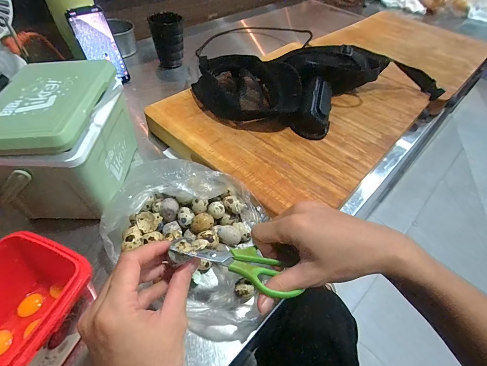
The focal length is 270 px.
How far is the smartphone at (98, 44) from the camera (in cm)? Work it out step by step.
Edge pixels: (85, 6), (122, 83)
Actual span across the line of sight: about 18.3 cm
Span in pixels = sqrt((122 - 85)^2 + (83 - 6)^2) = 85 px
Depth = focal length * actual span / span in pixels = 270 * 18.3 / 85 = 58.1 cm
